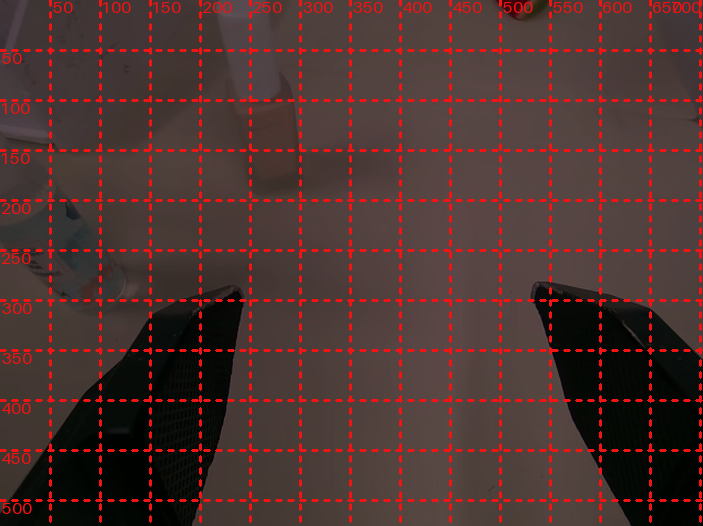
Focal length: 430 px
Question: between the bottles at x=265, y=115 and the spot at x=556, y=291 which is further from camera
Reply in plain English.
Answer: Of the pair the bottles at x=265, y=115 and the spot at x=556, y=291, the one farther out is the bottles at x=265, y=115.

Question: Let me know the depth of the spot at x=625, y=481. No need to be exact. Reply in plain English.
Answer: The z-distance from the camera to the spot at x=625, y=481 is 3 inches.

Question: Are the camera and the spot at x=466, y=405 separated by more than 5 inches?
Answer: Yes

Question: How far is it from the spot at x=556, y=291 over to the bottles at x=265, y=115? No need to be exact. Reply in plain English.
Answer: The Euclidean distance from the spot at x=556, y=291 to the bottles at x=265, y=115 measures 7 inches.

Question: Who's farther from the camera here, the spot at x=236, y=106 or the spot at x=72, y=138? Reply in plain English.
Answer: Between the spot at x=236, y=106 and the spot at x=72, y=138, the more distant from the lens is the spot at x=72, y=138.

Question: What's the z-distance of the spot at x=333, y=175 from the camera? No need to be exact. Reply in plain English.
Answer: The spot at x=333, y=175 has a depth from the camera of 11 inches.

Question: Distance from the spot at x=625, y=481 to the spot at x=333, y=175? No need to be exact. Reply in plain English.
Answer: Measured in 3D, the distance from the spot at x=333, y=175 to the spot at x=625, y=481 is 9 inches.

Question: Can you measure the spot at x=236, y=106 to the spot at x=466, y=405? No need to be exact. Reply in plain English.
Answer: Going straight from the spot at x=236, y=106 to the spot at x=466, y=405 covers 7 inches.

